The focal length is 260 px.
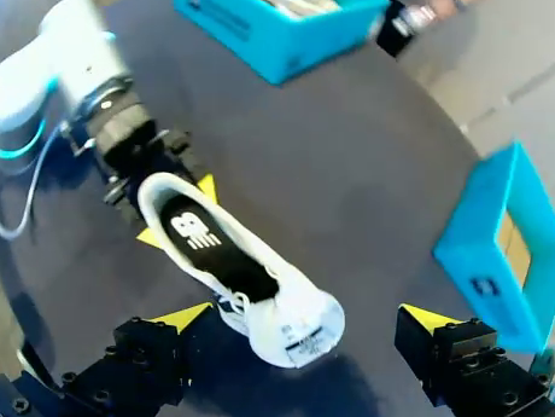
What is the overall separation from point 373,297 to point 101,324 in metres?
0.414

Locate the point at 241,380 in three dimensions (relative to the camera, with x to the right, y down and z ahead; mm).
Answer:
(-56, 236, 293)

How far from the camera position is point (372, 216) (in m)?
0.386

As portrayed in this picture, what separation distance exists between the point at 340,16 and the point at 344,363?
56.0cm

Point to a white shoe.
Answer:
(235, 276)

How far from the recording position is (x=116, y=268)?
0.985 feet

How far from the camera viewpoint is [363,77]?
463 millimetres

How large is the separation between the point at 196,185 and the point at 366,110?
13.34 inches

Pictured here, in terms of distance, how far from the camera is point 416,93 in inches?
19.25

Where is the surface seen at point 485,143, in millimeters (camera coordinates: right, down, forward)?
(1353, -452, 1220)

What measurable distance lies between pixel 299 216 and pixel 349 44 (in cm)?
40.6

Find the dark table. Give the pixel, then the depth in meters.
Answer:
(374,149), 0.419 meters

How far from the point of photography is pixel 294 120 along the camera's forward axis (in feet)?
1.325

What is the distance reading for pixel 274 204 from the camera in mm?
362

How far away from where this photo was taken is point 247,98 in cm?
39.9

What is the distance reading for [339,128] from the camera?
0.415m

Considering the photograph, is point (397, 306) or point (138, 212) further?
point (397, 306)

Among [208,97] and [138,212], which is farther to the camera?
[208,97]

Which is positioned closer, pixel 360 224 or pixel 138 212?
pixel 138 212
